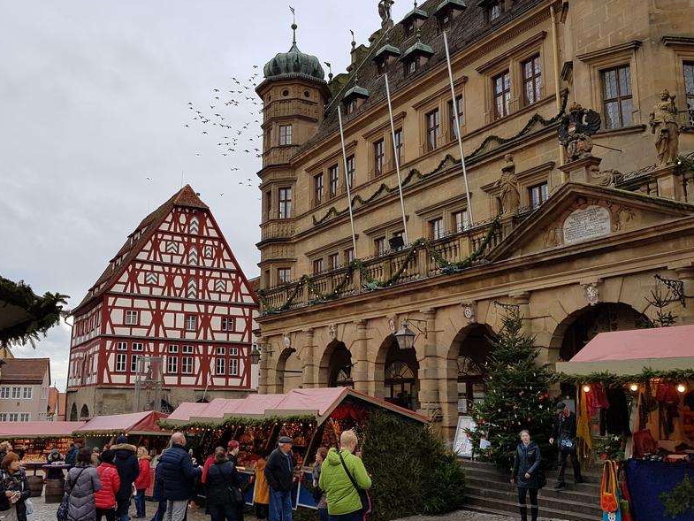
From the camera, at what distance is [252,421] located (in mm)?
17681

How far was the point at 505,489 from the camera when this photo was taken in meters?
15.7

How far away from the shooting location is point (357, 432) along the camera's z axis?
52.1 ft

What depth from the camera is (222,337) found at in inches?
1939

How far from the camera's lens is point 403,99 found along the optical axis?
28361 mm

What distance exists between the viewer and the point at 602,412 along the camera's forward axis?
47.3ft

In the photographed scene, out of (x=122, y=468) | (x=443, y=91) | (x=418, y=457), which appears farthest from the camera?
(x=443, y=91)

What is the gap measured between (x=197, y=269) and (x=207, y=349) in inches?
214

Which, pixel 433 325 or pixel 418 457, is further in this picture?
pixel 433 325

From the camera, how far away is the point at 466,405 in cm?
2163

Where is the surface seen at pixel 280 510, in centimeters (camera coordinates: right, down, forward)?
(-116, 436, 1286)

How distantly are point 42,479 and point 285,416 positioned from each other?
11.9m

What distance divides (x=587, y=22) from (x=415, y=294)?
27.9 ft

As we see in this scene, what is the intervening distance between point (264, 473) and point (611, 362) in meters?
6.15

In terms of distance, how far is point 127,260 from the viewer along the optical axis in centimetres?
4677

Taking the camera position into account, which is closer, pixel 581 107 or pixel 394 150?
pixel 581 107

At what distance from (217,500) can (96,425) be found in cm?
1856

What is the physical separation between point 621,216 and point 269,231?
71.4ft

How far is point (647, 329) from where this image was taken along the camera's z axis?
11.9m

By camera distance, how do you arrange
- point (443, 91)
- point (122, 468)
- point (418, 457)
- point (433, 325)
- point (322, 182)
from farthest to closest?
point (322, 182)
point (443, 91)
point (433, 325)
point (418, 457)
point (122, 468)

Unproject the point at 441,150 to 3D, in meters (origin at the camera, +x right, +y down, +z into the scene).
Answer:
(3.30, -3.84, 26.01)

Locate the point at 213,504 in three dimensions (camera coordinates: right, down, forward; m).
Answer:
(-2.00, 3.66, 11.01)

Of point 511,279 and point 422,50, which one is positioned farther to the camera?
point 422,50
